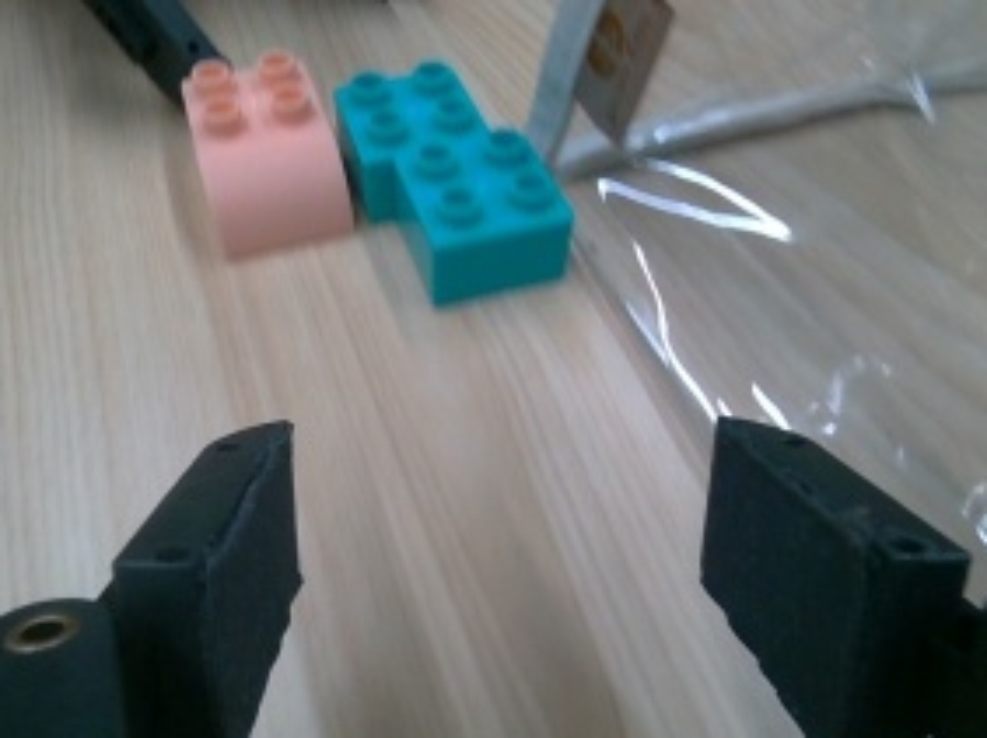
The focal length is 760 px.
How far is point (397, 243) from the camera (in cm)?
18.1
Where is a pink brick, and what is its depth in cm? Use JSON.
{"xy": [257, 120], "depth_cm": 17.7}
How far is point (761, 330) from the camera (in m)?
0.164
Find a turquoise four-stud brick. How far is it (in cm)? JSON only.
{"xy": [453, 180], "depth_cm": 16.5}
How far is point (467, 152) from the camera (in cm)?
17.1
